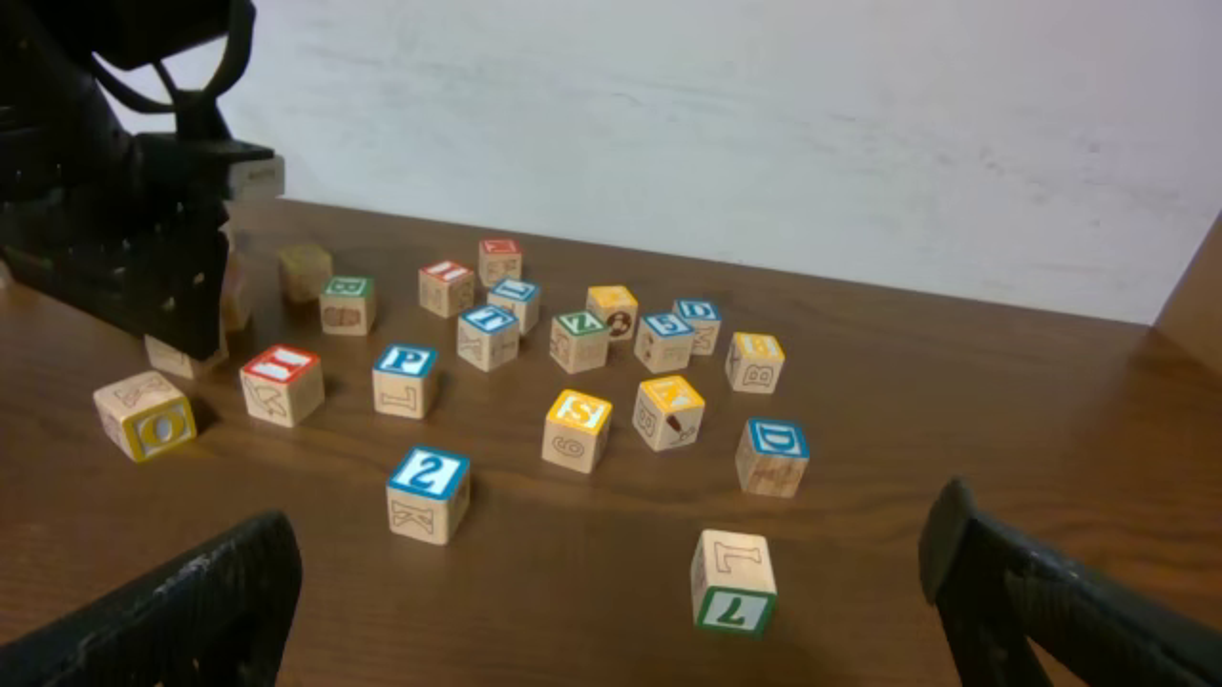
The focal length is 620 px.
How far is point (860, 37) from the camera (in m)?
0.519
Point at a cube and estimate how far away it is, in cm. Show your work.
Position in the image: (732, 563)
Opposite edges: (727, 630), (740, 536)
Size in pixels = sqrt((740 - 727)**2 + (630 - 536)**2) = 95 px
Physical size ~ 4.1 cm
Depth = focal length * physical size / size in pixels = 620 * 4.1 / 95 = 26.8 cm
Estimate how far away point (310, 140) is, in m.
0.583
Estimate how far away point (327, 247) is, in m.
0.536
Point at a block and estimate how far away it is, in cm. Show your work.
Position in the image: (146, 416)
Opposite edges: (132, 377), (159, 452)
Size in pixels = sqrt((159 - 132)**2 + (452 - 377)**2) = 80 px
Physical size ~ 4.1 cm
Depth = focal length * physical size / size in pixels = 620 * 4.1 / 80 = 31.8 cm
